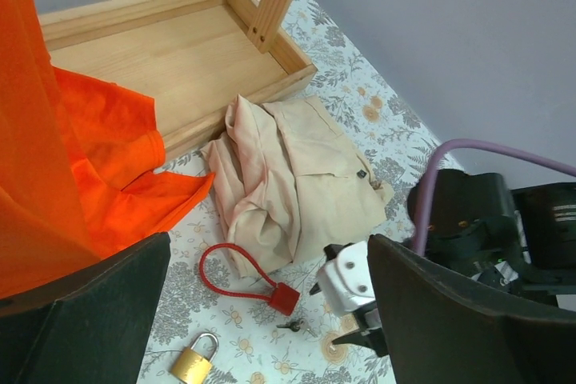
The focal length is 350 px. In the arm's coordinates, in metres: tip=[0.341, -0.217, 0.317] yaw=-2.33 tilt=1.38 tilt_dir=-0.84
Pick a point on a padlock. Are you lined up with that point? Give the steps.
Padlock: at (190, 368)
Going straight down, the gripper lands at: (174, 326)
Gap right in the image ≈ 0.021 m
Gap up in the image ≈ -0.044 m
Image right, in the arm's axes = (cos(yaw), sin(yaw)) = (cos(-2.33), sin(-2.33)) = (-0.688, -0.725)
Image up, in the arm's axes = (-sin(yaw), cos(yaw)) = (0.725, -0.688)
Move = gap right × image right + gap up × image up = 0.021 × (-0.688, -0.725) + (-0.044) × (0.725, -0.688) = (-0.046, 0.015) m
Target = tip + move = (0.341, -0.217) + (-0.046, 0.015) = (0.295, -0.202) m
Length of the move = √((-0.046)² + 0.015²) = 0.048 m
Lined up (within 0.02 m)? 0.048 ≥ 0.02, so no
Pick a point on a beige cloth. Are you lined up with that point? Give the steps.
Beige cloth: at (296, 202)
Going straight down, the gripper lands at: (174, 326)
Gap right in the image ≈ 0.124 m
Gap up in the image ≈ 0.150 m
Image right, in the arm's axes = (cos(yaw), sin(yaw)) = (cos(-2.33), sin(-2.33)) = (-0.688, -0.725)
Image up, in the arm's axes = (-sin(yaw), cos(yaw)) = (0.725, -0.688)
Move = gap right × image right + gap up × image up = 0.124 × (-0.688, -0.725) + 0.150 × (0.725, -0.688) = (0.023, -0.193) m
Target = tip + move = (0.341, -0.217) + (0.023, -0.193) = (0.364, -0.410) m
Length of the move = √(0.023² + (-0.193)²) = 0.194 m
Lined up (within 0.02 m)? 0.194 ≥ 0.02, so no
